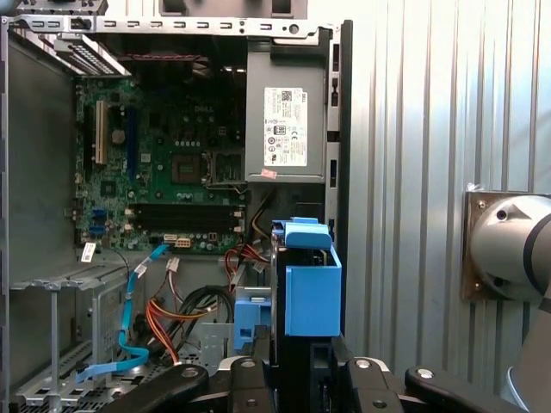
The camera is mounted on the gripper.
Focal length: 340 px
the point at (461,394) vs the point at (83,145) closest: the point at (461,394)
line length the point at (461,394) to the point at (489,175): 0.488 meters
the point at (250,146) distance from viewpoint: 0.336 meters
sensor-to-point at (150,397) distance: 0.091 meters
